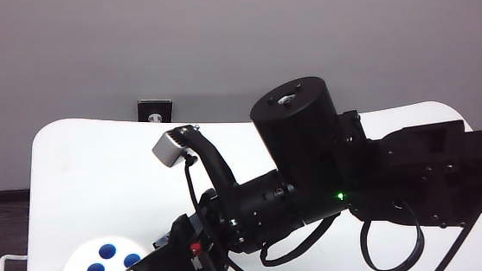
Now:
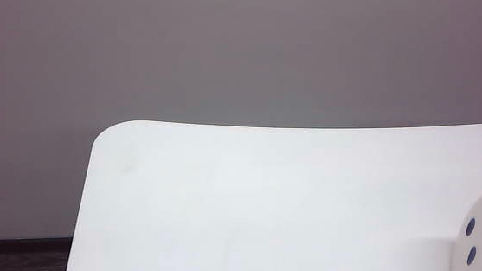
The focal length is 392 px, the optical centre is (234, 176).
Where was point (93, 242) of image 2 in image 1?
[45, 233]
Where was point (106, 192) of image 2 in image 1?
[49, 190]
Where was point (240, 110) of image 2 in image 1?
[160, 77]
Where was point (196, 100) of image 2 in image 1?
[117, 69]
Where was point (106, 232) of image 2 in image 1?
[54, 224]
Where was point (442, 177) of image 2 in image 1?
hidden
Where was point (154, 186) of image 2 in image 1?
[87, 182]
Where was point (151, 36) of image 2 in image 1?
[70, 12]
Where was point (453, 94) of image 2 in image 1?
[343, 63]
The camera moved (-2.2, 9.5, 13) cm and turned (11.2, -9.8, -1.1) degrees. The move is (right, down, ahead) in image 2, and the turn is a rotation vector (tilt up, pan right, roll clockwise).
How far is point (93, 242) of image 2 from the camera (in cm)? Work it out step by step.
Same point in image 1: (45, 233)
Lens distortion: small
Without the rotation = (45, 233) rotated by (-11.2, 9.8, 1.1) degrees = (114, 305)
Shift in y = 305 - 242 = 63 px
Pixels from centre = 305 - 176 = 129 px
Depth = (focal length * move down - pixels from centre * move ahead) / shift = (392 * 9.5 - 129 * 13) / 63 = (3724 - 1677) / 63 = 2047 / 63 = 32.5 cm
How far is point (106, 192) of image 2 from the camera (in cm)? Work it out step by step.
Same point in image 1: (49, 190)
Lens distortion: small
Without the rotation = (49, 190) rotated by (-11.2, 9.8, 1.1) degrees = (121, 262)
Shift in y = 262 - 192 = 70 px
Pixels from centre = 262 - 176 = 86 px
Depth = (focal length * move down - pixels from centre * move ahead) / shift = (392 * 9.5 - 86 * 13) / 70 = (3724 - 1118) / 70 = 2606 / 70 = 37.2 cm
